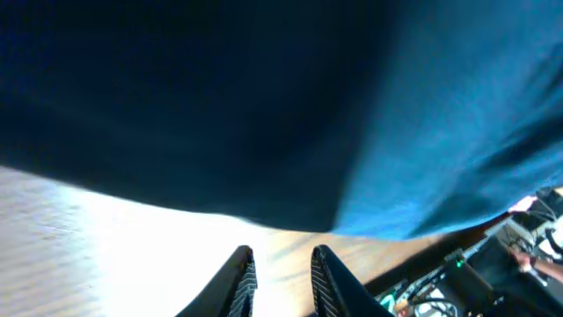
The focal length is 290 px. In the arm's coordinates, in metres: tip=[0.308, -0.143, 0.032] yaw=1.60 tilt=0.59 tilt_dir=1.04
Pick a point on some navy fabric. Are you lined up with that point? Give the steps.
Navy fabric: at (302, 124)
Where the gripper would land: (237, 184)
Gap right in the image ≈ 0.030 m
Gap up in the image ≈ 0.022 m
Image right, in the arm's axes = (cos(yaw), sin(yaw)) = (cos(1.60), sin(1.60)) = (-0.029, 1.000)
Image up, in the arm's axes = (-sin(yaw), cos(yaw)) = (-1.000, -0.029)
Move = gap right · image right + gap up · image up = 0.030 · (-0.029, 1.000) + 0.022 · (-1.000, -0.029) = (-0.023, 0.029) m
Target = tip + move = (0.308, -0.143) + (-0.023, 0.029) = (0.285, -0.114) m
Distance to move = √((-0.023)² + 0.029²) = 0.037 m
Lined up (within 0.02 m)? 0.037 ≥ 0.02, so no
